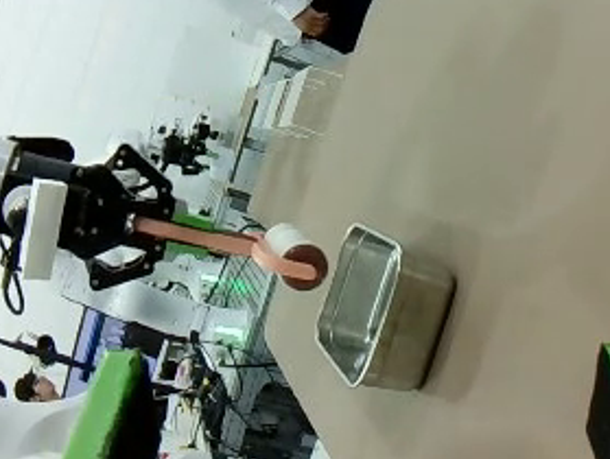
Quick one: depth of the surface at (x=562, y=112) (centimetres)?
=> 55.1 cm
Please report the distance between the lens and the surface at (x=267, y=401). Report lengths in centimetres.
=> 230.2 cm
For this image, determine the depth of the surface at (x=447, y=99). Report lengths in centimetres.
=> 79.1 cm
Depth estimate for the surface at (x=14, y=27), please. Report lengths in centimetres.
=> 397.4 cm
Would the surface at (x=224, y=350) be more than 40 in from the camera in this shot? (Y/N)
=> Y
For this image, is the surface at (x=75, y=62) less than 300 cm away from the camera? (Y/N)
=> N
